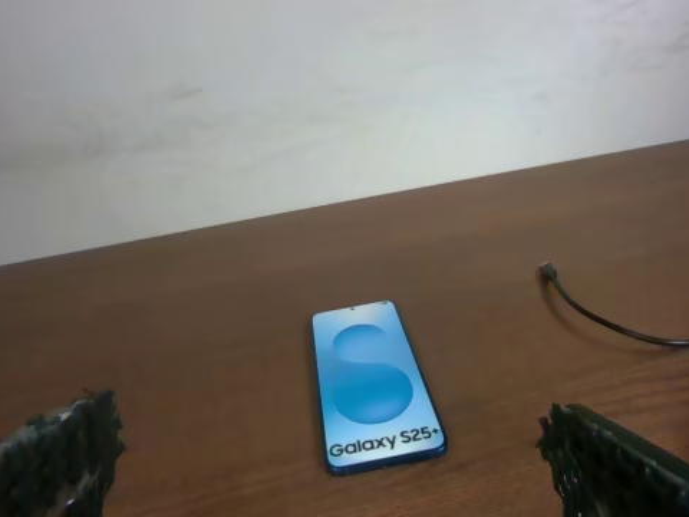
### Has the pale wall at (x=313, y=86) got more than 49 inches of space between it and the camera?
nope

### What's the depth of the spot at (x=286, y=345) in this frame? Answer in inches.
From where the picture was taken, the spot at (x=286, y=345) is about 15.3 inches away.

